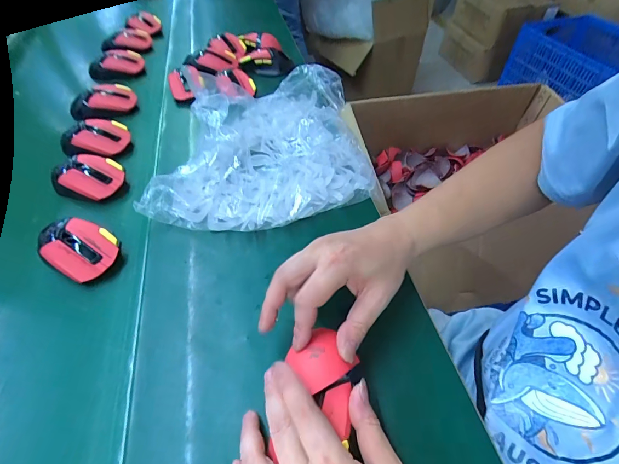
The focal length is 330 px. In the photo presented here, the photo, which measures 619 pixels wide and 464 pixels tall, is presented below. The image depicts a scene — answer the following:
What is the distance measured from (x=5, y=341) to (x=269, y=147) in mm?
396

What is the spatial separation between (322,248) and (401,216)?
0.319ft

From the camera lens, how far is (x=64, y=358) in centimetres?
32.6

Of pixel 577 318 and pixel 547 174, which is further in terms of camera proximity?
pixel 547 174

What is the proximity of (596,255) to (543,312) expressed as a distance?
6.8cm

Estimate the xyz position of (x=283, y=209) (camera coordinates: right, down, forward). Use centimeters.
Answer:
(-3.4, -3.0, 42.6)

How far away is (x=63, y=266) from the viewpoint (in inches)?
14.52

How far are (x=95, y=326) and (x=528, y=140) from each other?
1.691ft

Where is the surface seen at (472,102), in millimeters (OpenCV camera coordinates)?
(394, -314, 789)

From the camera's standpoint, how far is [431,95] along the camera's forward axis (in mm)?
761

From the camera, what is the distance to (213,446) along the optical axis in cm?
26.9

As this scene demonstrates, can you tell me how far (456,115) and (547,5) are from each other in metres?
1.569

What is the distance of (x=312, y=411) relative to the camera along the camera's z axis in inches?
9.22

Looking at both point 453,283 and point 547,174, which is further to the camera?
point 453,283

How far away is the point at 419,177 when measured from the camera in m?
0.782

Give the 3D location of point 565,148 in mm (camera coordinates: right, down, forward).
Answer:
(241, -79, 307)

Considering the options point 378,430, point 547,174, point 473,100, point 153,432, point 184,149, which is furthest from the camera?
point 473,100

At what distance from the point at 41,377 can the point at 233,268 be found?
0.207 metres

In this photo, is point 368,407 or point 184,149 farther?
point 184,149

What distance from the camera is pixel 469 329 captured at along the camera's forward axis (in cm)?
43.0

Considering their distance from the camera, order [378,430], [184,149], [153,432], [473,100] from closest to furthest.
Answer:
[378,430], [153,432], [184,149], [473,100]

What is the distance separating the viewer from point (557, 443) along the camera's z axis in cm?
25.5

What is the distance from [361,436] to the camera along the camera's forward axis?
0.801ft
